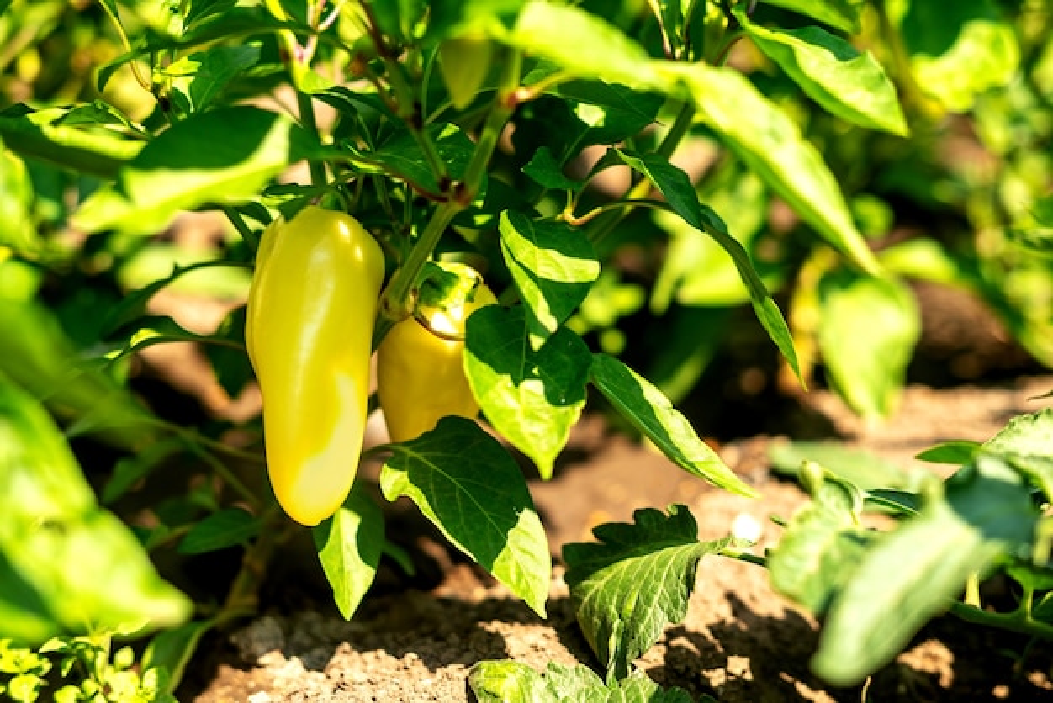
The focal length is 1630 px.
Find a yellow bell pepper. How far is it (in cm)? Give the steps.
Position in the image: (313, 354)
Edges: (310, 525), (317, 209)
Size in pixels = √((317 − 310)² + (525 − 209)²) = 316 px
True size ≈ 11.9 cm
Depth = focal length × true size ÷ size in pixels = 1630 × 11.9 ÷ 316 = 61.4 cm
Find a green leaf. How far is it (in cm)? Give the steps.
Position in the image: (197, 169)
Edges: (74, 221), (298, 126)
Size in pixels = √((298 − 74)² + (221 − 126)²) = 243 px
True size ≈ 7.8 cm
Depth = focal length × true size ÷ size in pixels = 1630 × 7.8 ÷ 243 = 52.3 cm
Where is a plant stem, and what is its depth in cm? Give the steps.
Position in the image: (448, 207)
Edges: (374, 345), (518, 52)
Size in pixels = √((518 − 374)² + (345 − 52)²) = 326 px
True size ≈ 11.7 cm
Depth = focal length × true size ÷ size in pixels = 1630 × 11.7 ÷ 326 = 58.5 cm
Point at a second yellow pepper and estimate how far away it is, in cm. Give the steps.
Position in the image: (431, 354)
Edges: (401, 441), (460, 264)
Size in pixels = √((460 − 401)² + (441 − 264)²) = 187 px
True size ≈ 7.6 cm
Depth = focal length × true size ÷ size in pixels = 1630 × 7.6 ÷ 187 = 66.2 cm
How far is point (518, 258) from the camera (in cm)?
59.1
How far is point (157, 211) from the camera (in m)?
0.511
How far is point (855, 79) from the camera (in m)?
0.580
